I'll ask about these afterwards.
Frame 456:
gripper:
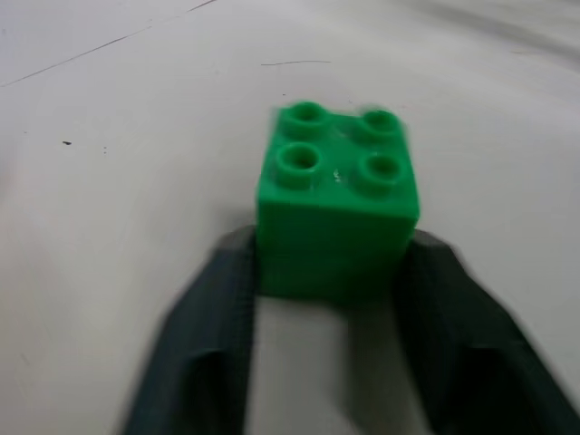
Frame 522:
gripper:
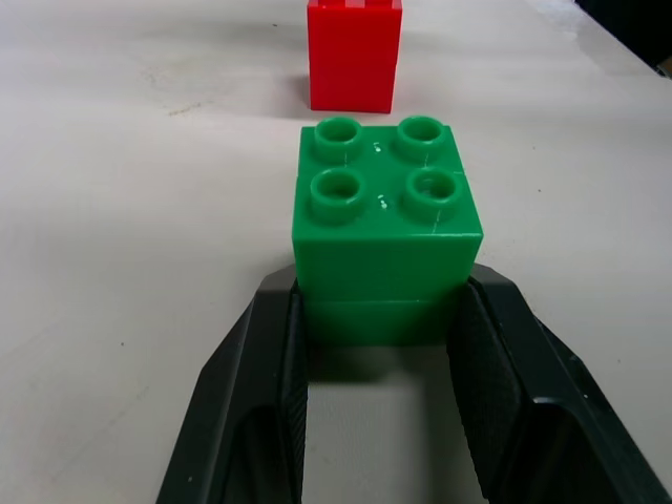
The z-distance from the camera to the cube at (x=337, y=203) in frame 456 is 7cm.
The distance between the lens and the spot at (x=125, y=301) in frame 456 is 10cm.
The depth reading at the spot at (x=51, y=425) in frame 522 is 9cm.
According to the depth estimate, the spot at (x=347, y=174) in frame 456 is 8cm from the camera.
